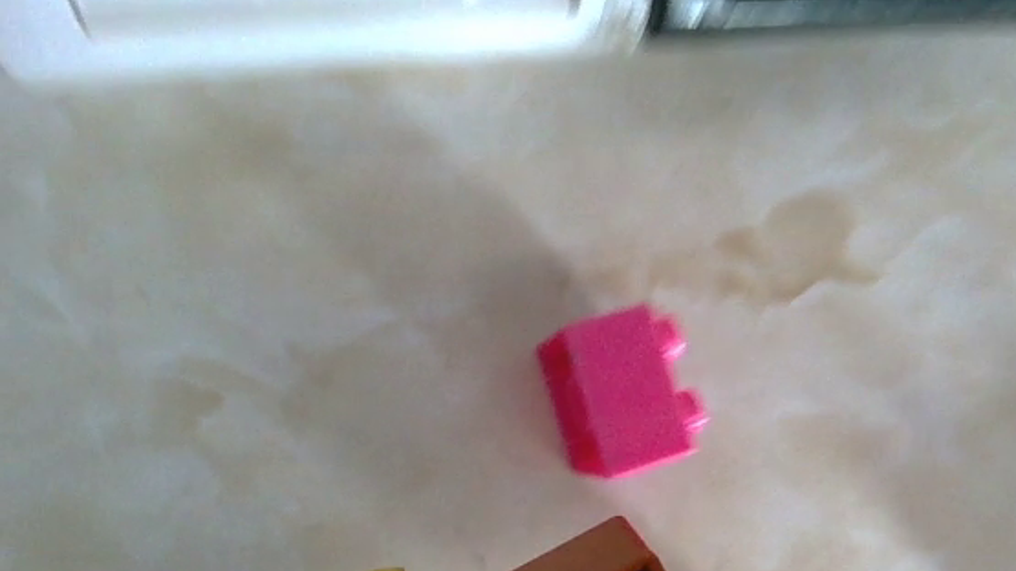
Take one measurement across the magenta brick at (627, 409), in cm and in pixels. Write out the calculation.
Real size ≈ 3.1 cm
Edges: (601, 316), (645, 469)
Size in pixels = sqrt((645 - 601)^2 + (469 - 316)^2) = 159 px
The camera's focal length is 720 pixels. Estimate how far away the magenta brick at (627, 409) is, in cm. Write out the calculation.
Depth = focal length * real size / size in pixels = 720 * 3.1 / 159 = 14.0 cm
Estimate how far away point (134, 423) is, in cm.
15.0
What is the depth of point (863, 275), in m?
0.191
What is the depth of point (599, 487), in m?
0.170
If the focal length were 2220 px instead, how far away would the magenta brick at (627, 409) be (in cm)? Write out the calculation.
Depth = focal length * real size / size in pixels = 2220 * 3.1 / 159 = 43.3 cm
